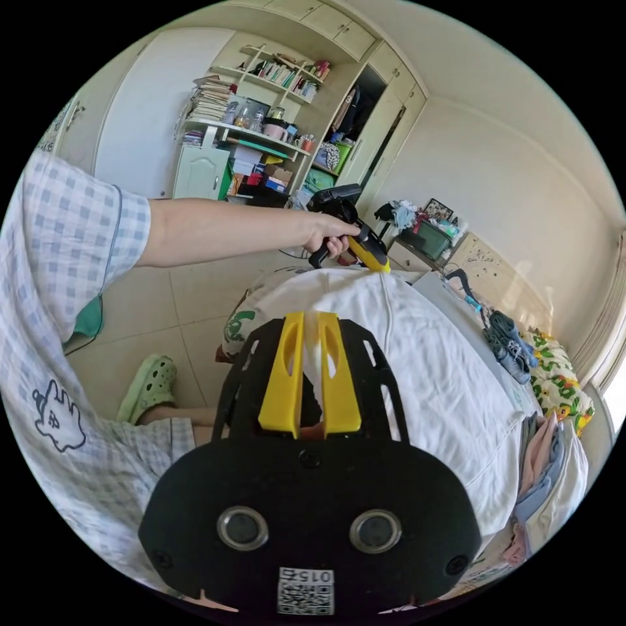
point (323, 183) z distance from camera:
74.2 inches
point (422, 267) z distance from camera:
67.5 inches
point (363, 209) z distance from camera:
96.2 inches
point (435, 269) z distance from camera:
63.9 inches
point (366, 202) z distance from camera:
92.9 inches
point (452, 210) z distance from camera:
68.9 inches
